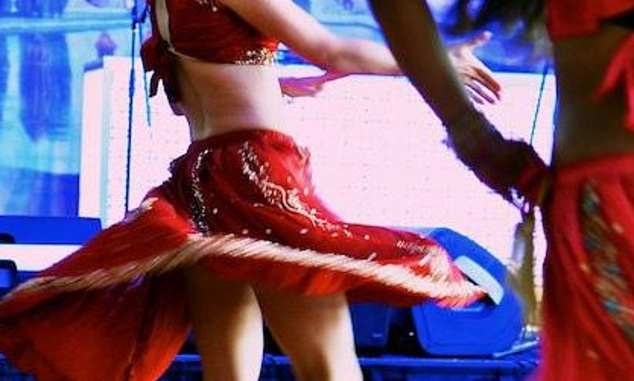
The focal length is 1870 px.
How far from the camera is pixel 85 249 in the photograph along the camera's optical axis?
11.6 feet

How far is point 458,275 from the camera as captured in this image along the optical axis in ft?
11.7

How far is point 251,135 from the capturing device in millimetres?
3476

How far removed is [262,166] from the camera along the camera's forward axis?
344cm

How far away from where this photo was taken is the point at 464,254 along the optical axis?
22.5ft

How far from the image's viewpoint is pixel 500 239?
305 inches

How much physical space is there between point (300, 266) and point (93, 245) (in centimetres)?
44

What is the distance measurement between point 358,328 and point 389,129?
147 cm

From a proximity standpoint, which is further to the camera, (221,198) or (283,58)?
(283,58)

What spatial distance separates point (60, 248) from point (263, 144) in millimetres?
2971

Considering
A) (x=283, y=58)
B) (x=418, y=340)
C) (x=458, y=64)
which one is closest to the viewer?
(x=458, y=64)

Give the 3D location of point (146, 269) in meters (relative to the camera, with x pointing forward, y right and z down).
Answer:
(3.40, -0.31, 0.14)

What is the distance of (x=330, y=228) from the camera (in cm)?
340

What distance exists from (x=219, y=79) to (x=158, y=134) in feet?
12.5

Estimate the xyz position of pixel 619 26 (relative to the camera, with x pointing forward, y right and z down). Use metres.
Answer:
(2.11, 0.34, -0.18)

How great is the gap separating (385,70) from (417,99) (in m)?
4.13

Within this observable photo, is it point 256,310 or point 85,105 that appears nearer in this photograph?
point 256,310

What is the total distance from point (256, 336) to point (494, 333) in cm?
302

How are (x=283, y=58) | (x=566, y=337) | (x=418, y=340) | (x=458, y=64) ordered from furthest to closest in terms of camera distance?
(x=283, y=58) > (x=418, y=340) > (x=458, y=64) > (x=566, y=337)

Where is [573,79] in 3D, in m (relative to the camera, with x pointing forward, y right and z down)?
(2.17, 0.30, -0.13)

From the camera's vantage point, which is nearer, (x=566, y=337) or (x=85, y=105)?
(x=566, y=337)

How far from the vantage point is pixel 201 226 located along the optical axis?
3436mm

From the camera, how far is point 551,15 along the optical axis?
219 centimetres
